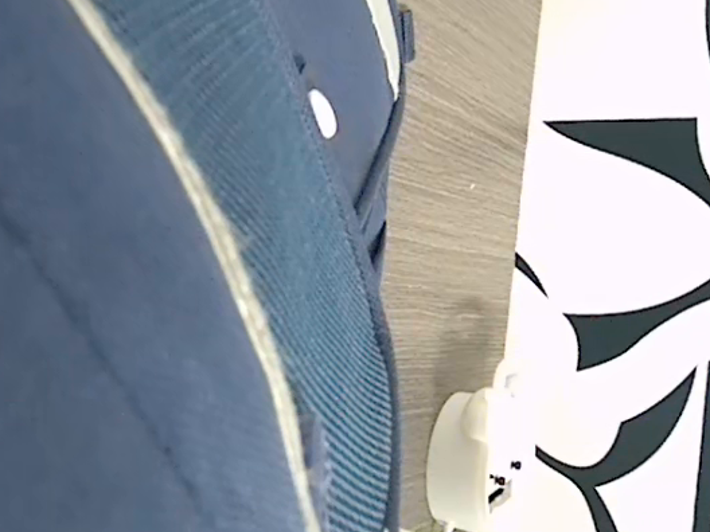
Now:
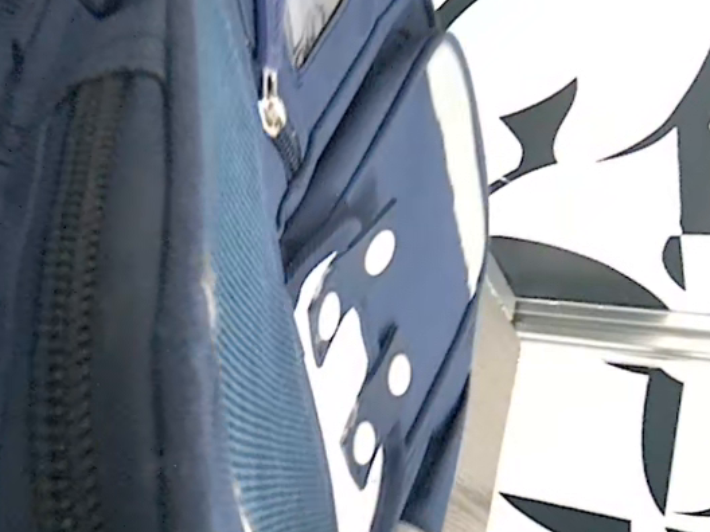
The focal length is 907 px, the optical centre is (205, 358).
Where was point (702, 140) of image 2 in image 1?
out of view
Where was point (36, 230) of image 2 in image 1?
out of view
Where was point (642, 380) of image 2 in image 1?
out of view
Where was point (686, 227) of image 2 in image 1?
out of view
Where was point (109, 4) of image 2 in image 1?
out of view
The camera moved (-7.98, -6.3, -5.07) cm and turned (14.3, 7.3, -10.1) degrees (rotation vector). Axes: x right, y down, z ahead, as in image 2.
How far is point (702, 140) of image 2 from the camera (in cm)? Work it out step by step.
Same point in image 1: out of view, so can't triangulate
Depth by eye ≈ 53.4 cm
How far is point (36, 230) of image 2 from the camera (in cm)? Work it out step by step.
Same point in image 1: out of view, so can't triangulate
Depth by eye ≈ 10.2 cm
